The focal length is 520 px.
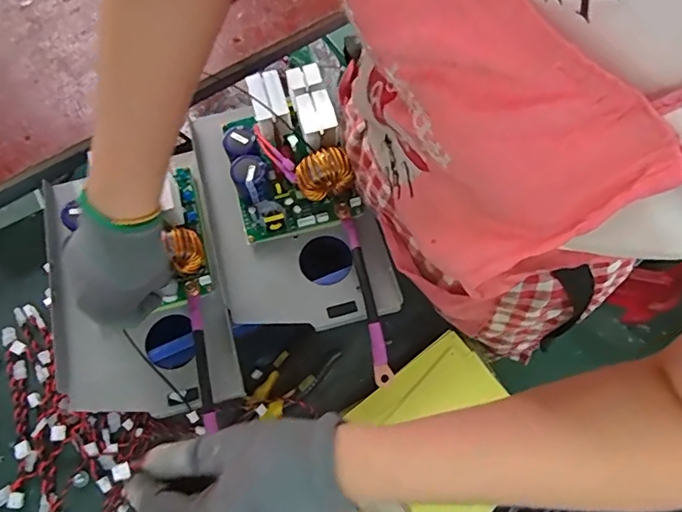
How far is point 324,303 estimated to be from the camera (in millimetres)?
508

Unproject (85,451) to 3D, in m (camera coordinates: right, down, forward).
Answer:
(-0.267, 0.205, 0.528)

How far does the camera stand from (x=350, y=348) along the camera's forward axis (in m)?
0.568

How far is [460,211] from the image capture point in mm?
293

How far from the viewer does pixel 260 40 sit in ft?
2.156

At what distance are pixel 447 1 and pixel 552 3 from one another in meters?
0.041

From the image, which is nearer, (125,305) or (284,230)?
(125,305)

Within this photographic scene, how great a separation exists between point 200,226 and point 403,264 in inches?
8.41

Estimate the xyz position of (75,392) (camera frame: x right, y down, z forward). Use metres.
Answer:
(-0.249, 0.128, 0.474)

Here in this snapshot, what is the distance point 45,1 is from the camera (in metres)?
0.686

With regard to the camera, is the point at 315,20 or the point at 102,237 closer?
the point at 102,237

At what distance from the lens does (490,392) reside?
1.728ft

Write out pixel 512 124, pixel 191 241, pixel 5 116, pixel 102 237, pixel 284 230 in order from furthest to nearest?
pixel 5 116 → pixel 284 230 → pixel 191 241 → pixel 102 237 → pixel 512 124

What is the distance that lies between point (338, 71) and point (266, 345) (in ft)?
2.556

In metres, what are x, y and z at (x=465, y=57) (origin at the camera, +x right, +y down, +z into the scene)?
(0.050, -0.081, 0.214)

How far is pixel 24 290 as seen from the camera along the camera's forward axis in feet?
1.939

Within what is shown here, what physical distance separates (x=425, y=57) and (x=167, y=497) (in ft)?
0.889

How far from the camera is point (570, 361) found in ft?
2.659

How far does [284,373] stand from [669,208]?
43.7cm

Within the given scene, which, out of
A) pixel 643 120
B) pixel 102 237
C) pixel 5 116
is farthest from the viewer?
pixel 5 116

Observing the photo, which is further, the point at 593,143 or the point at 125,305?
the point at 125,305

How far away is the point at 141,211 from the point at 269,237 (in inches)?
6.75

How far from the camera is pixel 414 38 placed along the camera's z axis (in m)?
0.229
